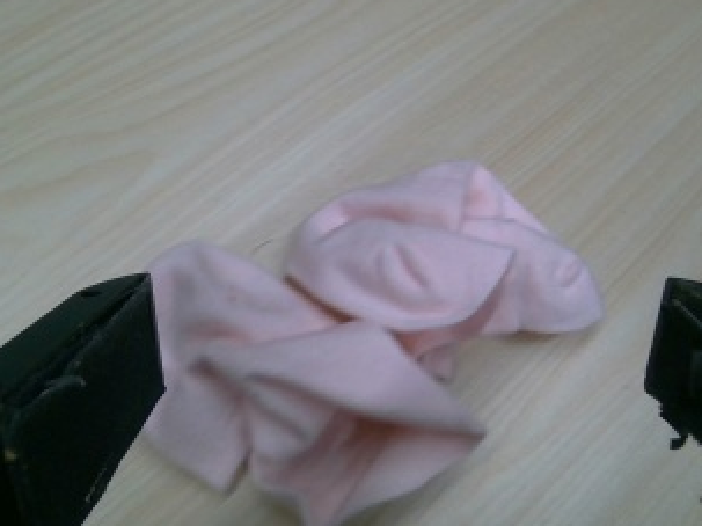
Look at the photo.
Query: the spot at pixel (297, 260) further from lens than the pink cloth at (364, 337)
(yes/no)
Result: yes
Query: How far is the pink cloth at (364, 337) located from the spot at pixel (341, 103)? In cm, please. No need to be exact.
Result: 11 cm
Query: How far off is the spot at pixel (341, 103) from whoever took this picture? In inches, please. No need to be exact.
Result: 9 in
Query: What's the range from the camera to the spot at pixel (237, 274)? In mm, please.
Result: 172 mm
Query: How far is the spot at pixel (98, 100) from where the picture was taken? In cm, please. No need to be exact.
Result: 21 cm
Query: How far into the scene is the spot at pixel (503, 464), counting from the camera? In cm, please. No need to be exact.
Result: 17 cm
